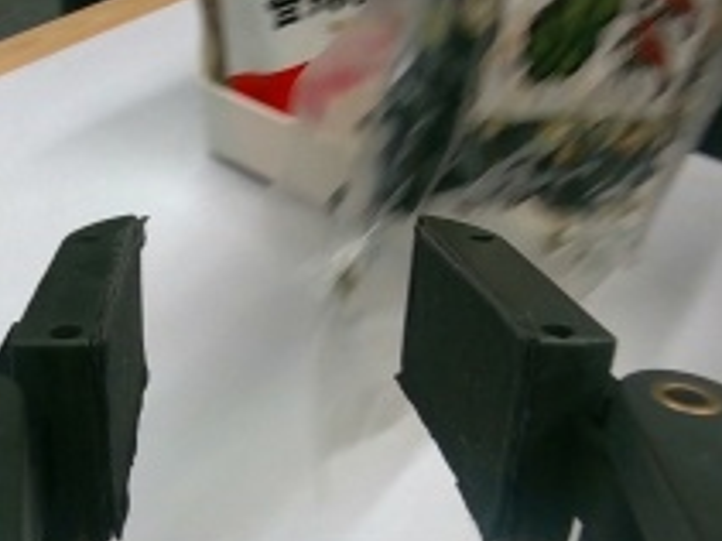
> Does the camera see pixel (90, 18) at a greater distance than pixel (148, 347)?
Yes
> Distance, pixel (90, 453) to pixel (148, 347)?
Just about 0.246 metres.
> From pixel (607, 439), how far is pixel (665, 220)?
0.416 metres
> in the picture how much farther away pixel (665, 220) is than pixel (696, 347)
Just about 0.082 metres.
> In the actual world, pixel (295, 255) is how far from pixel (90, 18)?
Close to 0.348 metres.
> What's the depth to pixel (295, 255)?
It's roughly 0.381 metres from the lens.
